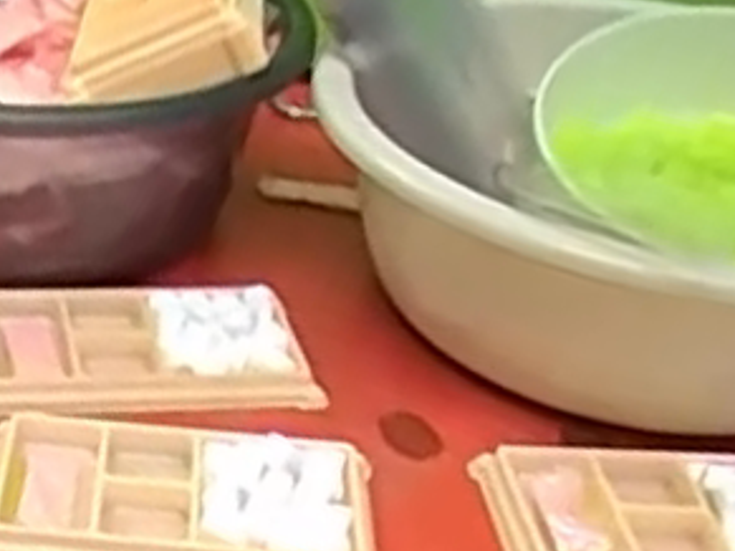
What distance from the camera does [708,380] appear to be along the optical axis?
0.59 m

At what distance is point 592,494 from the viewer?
57.6cm

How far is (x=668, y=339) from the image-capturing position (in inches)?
22.37

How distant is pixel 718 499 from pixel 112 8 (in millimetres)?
338

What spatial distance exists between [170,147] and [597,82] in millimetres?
205

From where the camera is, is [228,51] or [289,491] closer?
[289,491]

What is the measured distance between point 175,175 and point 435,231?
0.13 metres

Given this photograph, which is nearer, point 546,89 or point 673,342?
point 673,342

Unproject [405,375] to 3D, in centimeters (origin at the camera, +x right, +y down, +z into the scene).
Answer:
(1.5, 4.0, 63.6)

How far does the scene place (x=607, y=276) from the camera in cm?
54.3

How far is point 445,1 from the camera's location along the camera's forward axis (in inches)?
28.24

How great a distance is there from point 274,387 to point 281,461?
6.9cm

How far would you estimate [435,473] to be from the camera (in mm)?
589

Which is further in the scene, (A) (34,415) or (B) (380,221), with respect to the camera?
(B) (380,221)

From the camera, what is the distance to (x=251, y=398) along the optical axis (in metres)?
0.60

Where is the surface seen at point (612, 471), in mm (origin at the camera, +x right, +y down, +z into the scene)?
(88, 71, 583)

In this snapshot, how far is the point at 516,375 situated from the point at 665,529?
0.09m

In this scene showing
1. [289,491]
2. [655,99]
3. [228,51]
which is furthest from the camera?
[655,99]

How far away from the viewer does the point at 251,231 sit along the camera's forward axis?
0.77m

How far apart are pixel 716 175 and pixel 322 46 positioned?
170mm

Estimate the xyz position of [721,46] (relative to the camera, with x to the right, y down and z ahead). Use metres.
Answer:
(0.141, -0.092, 0.665)

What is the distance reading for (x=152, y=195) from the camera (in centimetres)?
66.2

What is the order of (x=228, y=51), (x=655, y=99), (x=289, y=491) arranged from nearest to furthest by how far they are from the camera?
1. (x=289, y=491)
2. (x=228, y=51)
3. (x=655, y=99)
